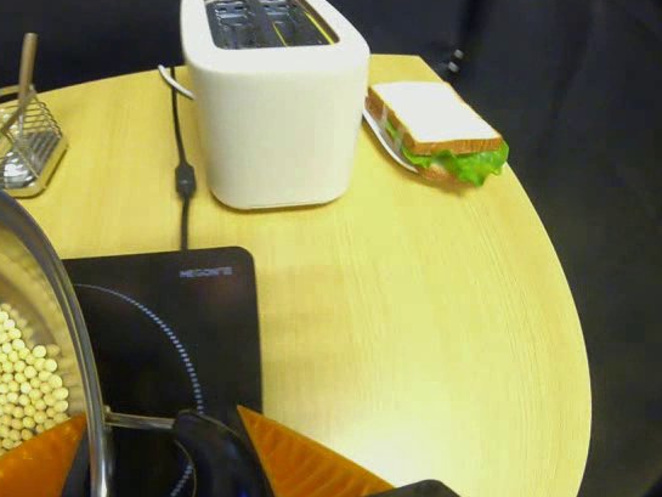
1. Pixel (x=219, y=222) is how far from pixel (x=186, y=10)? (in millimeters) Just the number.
218
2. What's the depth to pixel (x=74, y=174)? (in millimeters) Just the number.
345
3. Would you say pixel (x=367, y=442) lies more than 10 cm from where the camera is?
Yes.
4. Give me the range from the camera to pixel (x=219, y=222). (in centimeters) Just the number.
32.7
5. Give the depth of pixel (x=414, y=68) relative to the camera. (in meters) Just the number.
0.521
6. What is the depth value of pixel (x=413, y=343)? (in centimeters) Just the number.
28.8
